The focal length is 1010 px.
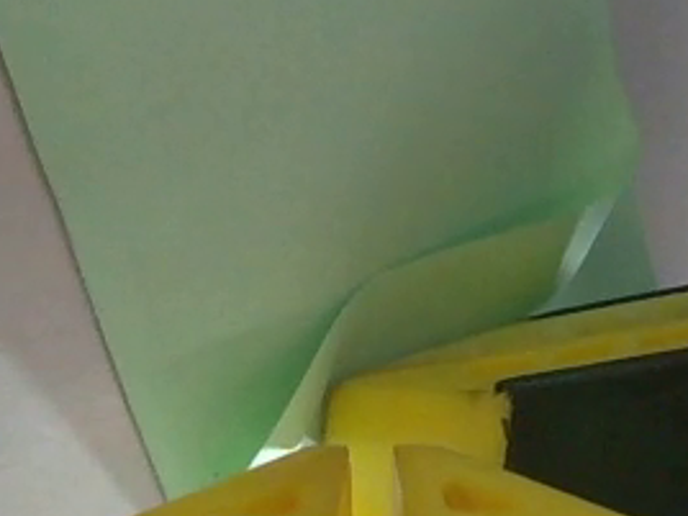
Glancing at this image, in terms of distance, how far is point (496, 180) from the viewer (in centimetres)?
16.4

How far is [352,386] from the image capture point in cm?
15.0

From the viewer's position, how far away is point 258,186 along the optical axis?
0.136 m

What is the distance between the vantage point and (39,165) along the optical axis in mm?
117

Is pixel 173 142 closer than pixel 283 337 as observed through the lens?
Yes

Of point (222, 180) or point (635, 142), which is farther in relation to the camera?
point (635, 142)

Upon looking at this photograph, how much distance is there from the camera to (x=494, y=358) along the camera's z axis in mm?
145

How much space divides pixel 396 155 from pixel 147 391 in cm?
4.9

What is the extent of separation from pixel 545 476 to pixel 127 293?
5.5 centimetres

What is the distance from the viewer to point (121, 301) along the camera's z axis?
129 millimetres

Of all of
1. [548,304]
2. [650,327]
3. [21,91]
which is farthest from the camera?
[548,304]

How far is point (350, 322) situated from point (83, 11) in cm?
6.2

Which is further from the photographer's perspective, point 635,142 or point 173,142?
point 635,142

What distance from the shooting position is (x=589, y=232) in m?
0.182

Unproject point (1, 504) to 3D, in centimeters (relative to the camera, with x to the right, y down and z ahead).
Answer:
(-4.2, 3.0, 12.8)

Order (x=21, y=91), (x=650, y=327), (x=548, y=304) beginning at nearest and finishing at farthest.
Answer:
(x=21, y=91), (x=650, y=327), (x=548, y=304)

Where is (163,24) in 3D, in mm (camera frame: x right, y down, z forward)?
(-22, -28, 121)

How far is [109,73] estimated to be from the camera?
11.8cm

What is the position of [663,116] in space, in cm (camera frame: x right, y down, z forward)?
(6.0, -2.6, 18.6)

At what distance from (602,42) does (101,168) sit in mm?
91

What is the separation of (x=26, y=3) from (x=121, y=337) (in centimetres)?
4.4

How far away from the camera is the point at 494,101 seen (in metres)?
0.158
